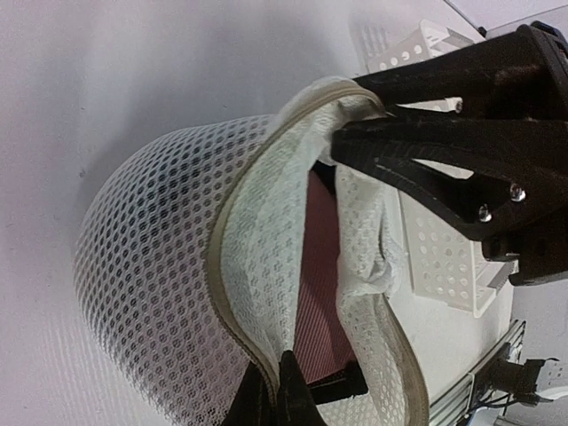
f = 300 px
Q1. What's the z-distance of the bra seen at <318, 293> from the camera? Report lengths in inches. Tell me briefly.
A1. From where the picture was taken, the bra seen at <318, 293> is about 5.8 in away.

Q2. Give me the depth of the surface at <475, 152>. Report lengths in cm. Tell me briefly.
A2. From the lens, the surface at <475, 152> is about 7.1 cm away.

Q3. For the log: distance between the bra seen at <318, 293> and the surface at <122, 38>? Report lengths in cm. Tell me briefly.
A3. Going straight from the bra seen at <318, 293> to the surface at <122, 38> covers 20.9 cm.

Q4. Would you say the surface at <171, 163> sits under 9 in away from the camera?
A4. Yes.

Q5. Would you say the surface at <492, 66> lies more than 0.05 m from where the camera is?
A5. Yes.

